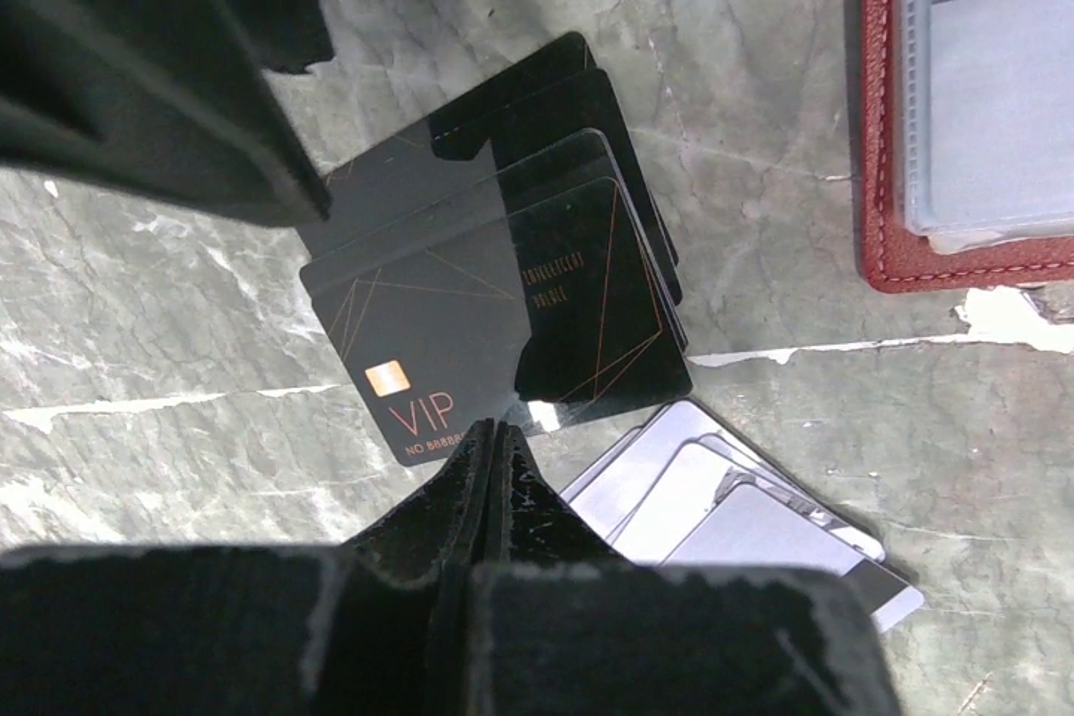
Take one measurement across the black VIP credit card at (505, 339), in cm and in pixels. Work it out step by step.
True size ≈ 5.3 cm
Endpoints: (463, 234), (542, 431)
Apparent size = √((542 − 463)² + (431 − 234)²) = 212 px
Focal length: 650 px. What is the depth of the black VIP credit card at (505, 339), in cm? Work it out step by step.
Depth = focal length × true size / apparent size = 650 × 5.3 / 212 = 16.2 cm
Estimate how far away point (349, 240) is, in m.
0.159
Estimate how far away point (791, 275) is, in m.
0.137
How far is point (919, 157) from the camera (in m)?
0.112
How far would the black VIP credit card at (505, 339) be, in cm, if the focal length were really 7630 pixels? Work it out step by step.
Depth = focal length × true size / apparent size = 7630 × 5.3 / 212 = 190.8 cm
